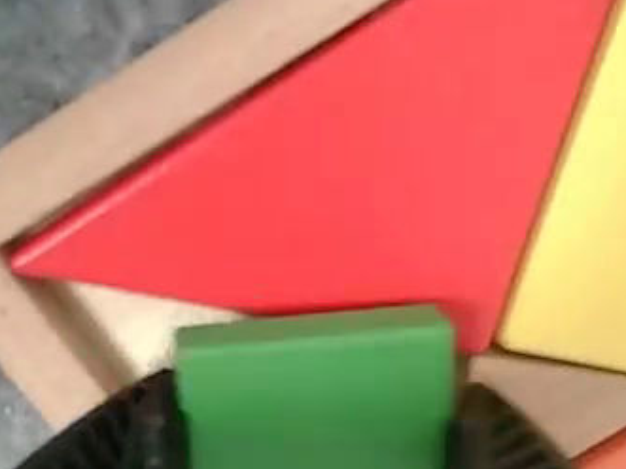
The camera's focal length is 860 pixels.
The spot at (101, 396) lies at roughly 13.5cm from the camera.
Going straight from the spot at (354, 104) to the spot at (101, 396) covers 6.0cm.
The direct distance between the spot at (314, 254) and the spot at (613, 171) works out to 4.6cm.
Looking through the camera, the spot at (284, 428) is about 13.0cm away.
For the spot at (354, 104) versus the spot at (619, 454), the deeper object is the spot at (619, 454).
